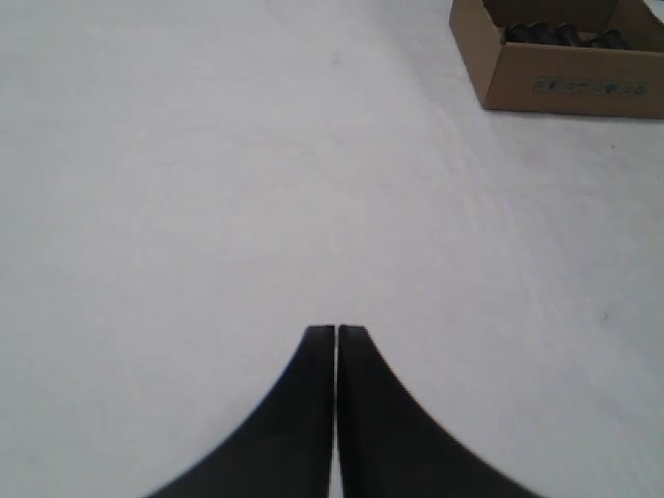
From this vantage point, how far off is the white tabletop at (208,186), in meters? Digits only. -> 0.353
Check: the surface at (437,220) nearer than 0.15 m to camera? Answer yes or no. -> no
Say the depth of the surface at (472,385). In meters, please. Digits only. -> 0.253
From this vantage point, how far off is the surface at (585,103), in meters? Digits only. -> 0.423
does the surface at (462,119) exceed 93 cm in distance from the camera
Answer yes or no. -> no
